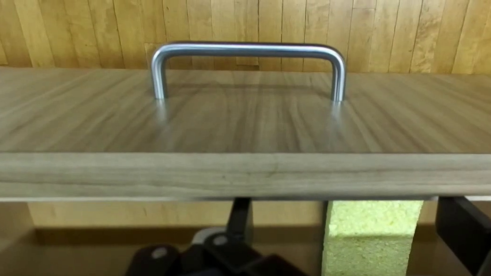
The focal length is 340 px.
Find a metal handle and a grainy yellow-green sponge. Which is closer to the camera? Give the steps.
Metal handle: pixel (177, 48), depth ~ 18.2 cm
Grainy yellow-green sponge: pixel (370, 231), depth ~ 26.3 cm
Compare the depths: 18.2 < 26.3
Closer to the camera: metal handle
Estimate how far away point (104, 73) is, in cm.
24.2
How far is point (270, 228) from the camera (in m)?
0.280
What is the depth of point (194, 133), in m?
0.150
